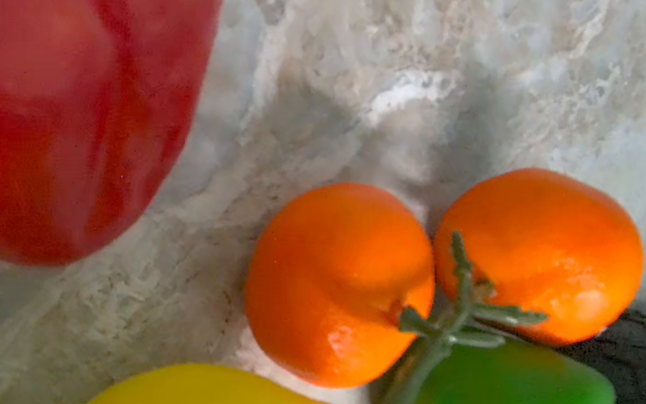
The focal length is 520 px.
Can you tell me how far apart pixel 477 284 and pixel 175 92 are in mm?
105

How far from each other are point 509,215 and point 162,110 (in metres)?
0.10

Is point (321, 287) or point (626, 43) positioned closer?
point (321, 287)

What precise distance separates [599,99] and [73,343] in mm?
200

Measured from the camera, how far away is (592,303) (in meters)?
0.15

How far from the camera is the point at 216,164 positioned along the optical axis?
0.378 feet

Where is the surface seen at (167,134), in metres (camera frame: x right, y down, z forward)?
(-0.021, -0.009, 0.070)

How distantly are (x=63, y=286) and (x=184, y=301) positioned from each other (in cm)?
2.9

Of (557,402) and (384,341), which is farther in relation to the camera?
(557,402)

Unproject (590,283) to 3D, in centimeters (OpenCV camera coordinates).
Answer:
(5.7, 1.8, 14.7)

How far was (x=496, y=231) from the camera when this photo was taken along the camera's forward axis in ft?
0.49

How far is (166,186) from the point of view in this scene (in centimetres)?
10.7

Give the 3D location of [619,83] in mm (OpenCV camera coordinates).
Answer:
(98, -38, 234)

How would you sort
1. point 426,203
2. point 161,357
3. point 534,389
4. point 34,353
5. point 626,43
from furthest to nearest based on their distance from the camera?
point 626,43
point 426,203
point 534,389
point 161,357
point 34,353

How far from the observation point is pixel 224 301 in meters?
0.12

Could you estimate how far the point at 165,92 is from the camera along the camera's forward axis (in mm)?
63

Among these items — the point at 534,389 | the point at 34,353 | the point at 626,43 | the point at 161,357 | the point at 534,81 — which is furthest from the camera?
the point at 626,43

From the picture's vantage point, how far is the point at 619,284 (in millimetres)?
149

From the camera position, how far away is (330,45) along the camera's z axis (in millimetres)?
135

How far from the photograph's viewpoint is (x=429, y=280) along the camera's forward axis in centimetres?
12.4

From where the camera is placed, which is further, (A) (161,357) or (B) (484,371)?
(B) (484,371)

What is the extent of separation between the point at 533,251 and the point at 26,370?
119mm

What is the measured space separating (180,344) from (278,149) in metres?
0.05
